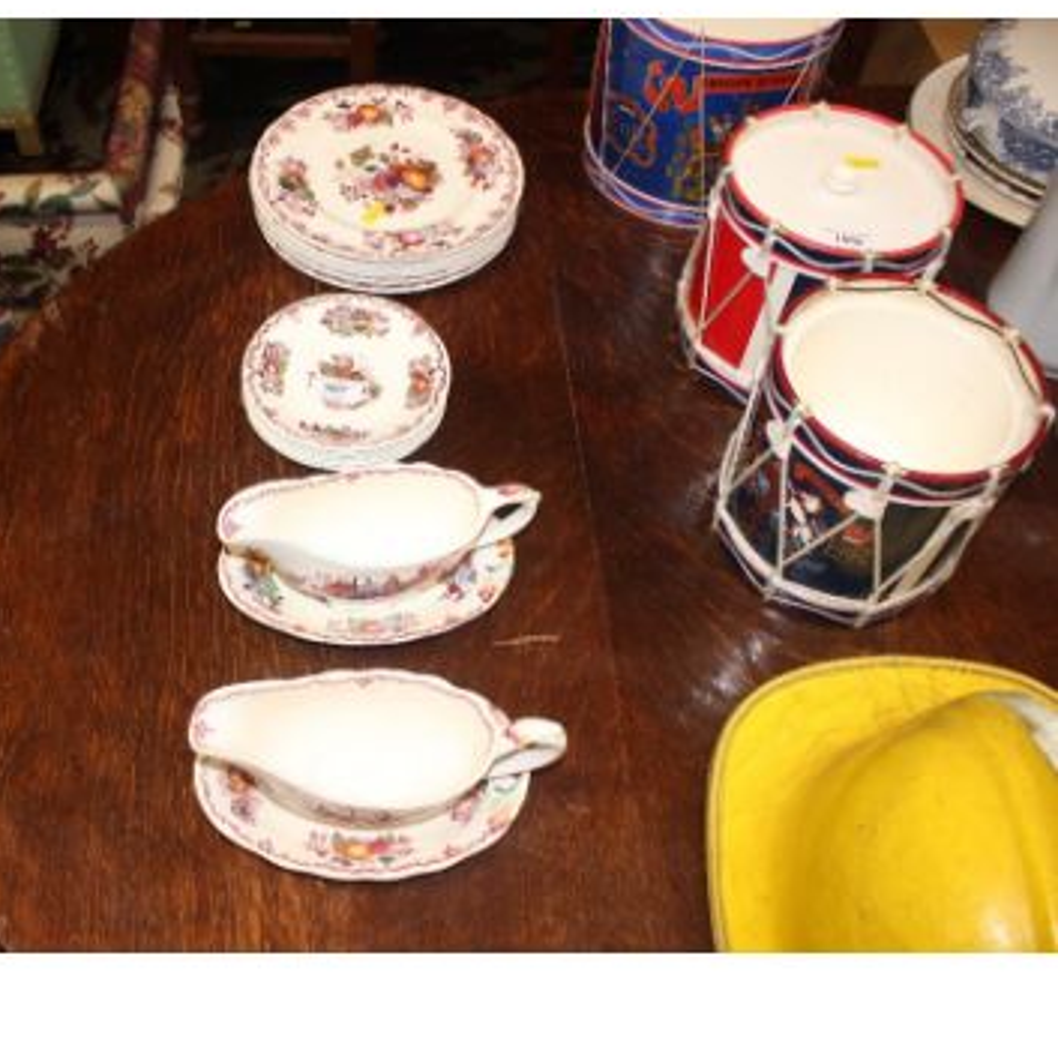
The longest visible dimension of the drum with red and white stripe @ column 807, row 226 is 17.8 centimetres.
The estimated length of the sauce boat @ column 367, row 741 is 19.4 centimetres.
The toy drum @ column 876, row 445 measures 14.4 centimetres across.
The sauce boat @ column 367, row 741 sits 87.6 centimetres from the camera.
